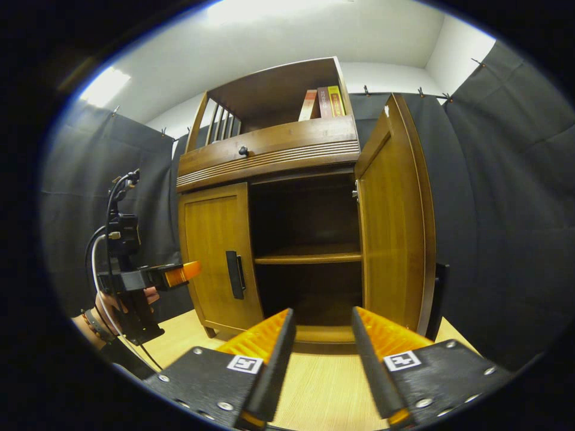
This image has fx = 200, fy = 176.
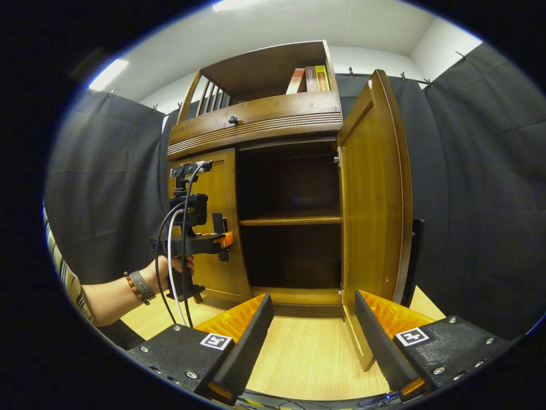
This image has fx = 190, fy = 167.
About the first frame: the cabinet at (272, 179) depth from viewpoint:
19.1 inches.
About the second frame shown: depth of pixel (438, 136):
26.1 inches.
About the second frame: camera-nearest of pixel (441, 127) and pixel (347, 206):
Pixel (347, 206).
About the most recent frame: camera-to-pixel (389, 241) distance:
6.0 inches.
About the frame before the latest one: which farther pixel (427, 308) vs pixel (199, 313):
Pixel (199, 313).
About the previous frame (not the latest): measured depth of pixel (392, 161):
6.8 inches.
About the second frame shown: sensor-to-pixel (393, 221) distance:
5.7 inches.
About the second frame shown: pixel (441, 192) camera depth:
27.0 inches.
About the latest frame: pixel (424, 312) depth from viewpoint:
13.0 inches.
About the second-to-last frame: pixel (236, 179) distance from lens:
19.7 inches.
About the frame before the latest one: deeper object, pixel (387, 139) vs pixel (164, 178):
Pixel (164, 178).
